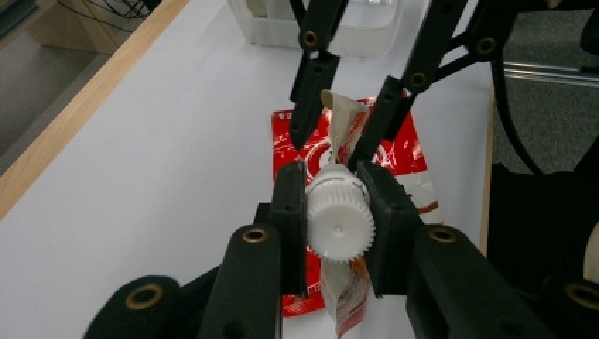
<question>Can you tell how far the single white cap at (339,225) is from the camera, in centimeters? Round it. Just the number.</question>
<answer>9</answer>
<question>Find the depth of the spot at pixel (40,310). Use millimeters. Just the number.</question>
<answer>292</answer>
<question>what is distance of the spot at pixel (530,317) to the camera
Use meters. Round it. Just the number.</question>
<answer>0.05</answer>
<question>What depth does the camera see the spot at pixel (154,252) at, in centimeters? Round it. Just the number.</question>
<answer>31</answer>
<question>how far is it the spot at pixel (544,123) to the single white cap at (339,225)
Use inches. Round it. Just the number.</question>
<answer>51</answer>
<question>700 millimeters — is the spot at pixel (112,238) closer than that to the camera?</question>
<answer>Yep</answer>
